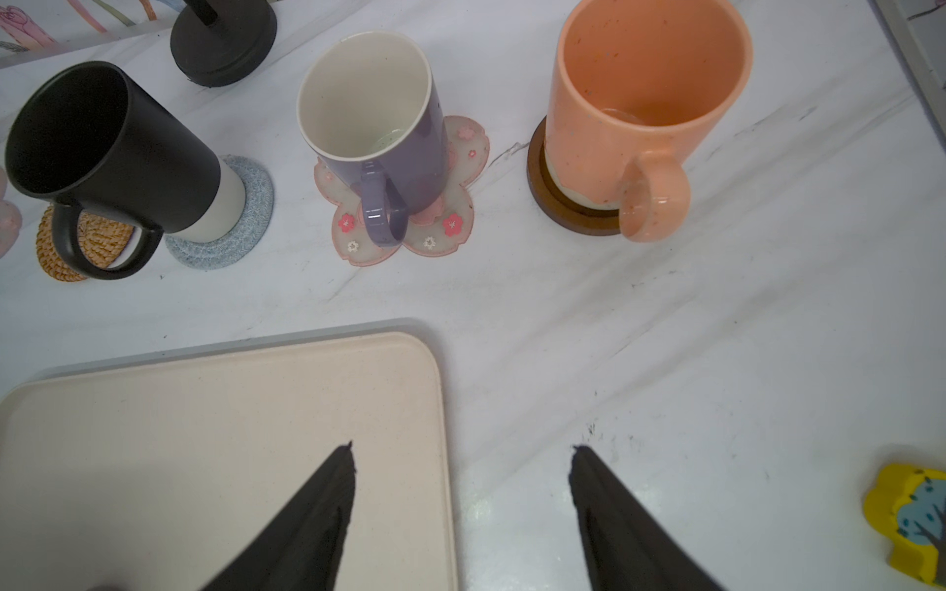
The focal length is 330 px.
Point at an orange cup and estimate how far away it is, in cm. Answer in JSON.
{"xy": [652, 60], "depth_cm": 20.5}
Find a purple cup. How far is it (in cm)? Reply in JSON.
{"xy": [369, 115], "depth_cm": 25.1}
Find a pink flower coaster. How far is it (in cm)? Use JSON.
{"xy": [438, 228], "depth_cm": 26.7}
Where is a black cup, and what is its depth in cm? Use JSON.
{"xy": [126, 173], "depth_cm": 20.2}
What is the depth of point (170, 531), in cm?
24.0
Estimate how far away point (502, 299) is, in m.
0.248
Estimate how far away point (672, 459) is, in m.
0.208
